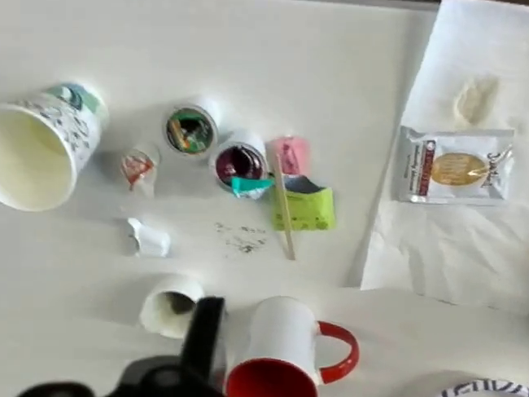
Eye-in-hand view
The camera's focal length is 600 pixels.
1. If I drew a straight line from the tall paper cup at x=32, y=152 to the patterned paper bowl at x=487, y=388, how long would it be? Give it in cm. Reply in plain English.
About 51.2 cm, straight-line.
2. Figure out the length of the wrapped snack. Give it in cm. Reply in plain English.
I'd say 9.9 cm.
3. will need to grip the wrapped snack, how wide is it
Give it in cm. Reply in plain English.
Just about 6.4 cm.
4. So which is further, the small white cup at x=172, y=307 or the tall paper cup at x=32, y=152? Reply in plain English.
It's the small white cup.
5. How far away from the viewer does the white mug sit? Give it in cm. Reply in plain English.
The depth is 57.3 cm.
